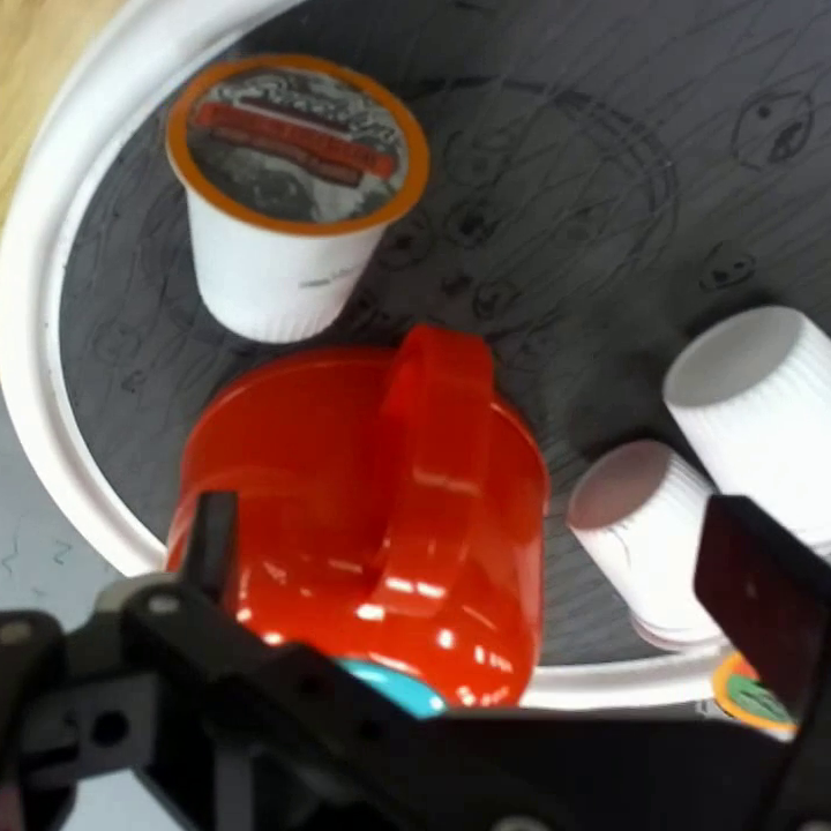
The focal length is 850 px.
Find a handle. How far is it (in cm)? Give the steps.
Location: (436, 399)
Opposite edges: (419, 614), (442, 330)
Span in pixels = √((442 − 419)² + (614 − 330)²) = 285 px
Physical span ≈ 6.0 cm
Depth = focal length × physical span ÷ span in pixels = 850 × 6.0 ÷ 285 = 17.9 cm
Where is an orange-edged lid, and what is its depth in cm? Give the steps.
Location: (298, 146)
Opposite edges: (172, 109), (425, 181)
Span in pixels = √((425 − 172)² + (181 − 109)²) = 263 px
Physical span ≈ 5.0 cm
Depth = focal length × physical span ÷ span in pixels = 850 × 5.0 ÷ 263 = 16.2 cm
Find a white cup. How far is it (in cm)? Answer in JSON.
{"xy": [806, 440], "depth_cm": 18.7}
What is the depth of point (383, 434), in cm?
19.9
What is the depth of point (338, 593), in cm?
18.5
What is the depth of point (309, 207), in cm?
15.0
